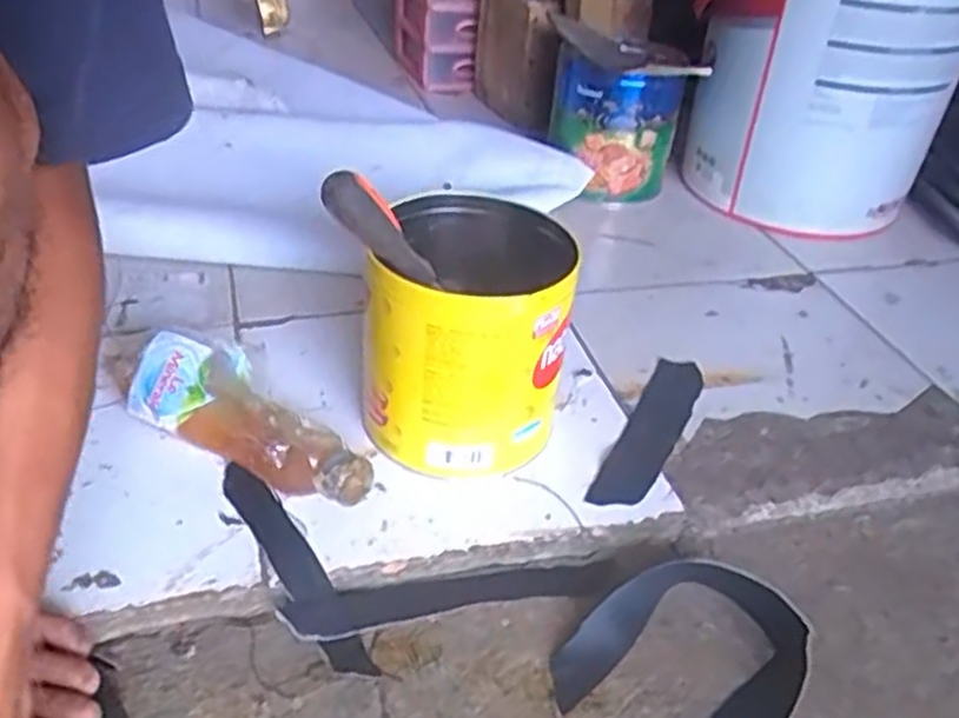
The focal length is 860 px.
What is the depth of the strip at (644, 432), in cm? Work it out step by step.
Edges: (690, 362), (610, 505)
Real size ≈ 13.2 cm
Size in pixels = sqrt((690 - 610)^2 + (505 - 362)^2) = 164 px
Depth = focal length * real size / size in pixels = 860 * 13.2 / 164 = 69.2 cm
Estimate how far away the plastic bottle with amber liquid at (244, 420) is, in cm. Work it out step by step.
Edges: (139, 356), (373, 479)
Real size ≈ 19.1 cm
Size in pixels = sqrt((373 - 139)^2 + (479 - 356)^2) = 264 px
Depth = focal length * real size / size in pixels = 860 * 19.1 / 264 = 62.2 cm
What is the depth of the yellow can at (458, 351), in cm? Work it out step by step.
Edges: (465, 193), (465, 477)
Real size ≈ 21.1 cm
Size in pixels = 477 - 193 = 284 px
Depth = focal length * real size / size in pixels = 860 * 21.1 / 284 = 63.9 cm
